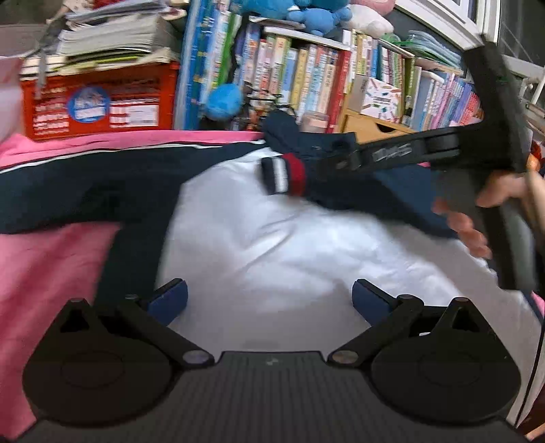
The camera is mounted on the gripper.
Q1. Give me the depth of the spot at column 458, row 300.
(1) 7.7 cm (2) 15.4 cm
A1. (1) 7.7 cm

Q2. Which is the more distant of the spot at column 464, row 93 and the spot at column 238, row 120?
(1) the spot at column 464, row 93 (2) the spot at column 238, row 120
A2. (1) the spot at column 464, row 93

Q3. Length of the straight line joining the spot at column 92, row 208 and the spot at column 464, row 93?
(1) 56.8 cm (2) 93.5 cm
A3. (2) 93.5 cm

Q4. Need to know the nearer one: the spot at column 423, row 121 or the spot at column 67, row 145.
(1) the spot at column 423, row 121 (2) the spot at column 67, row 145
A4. (2) the spot at column 67, row 145

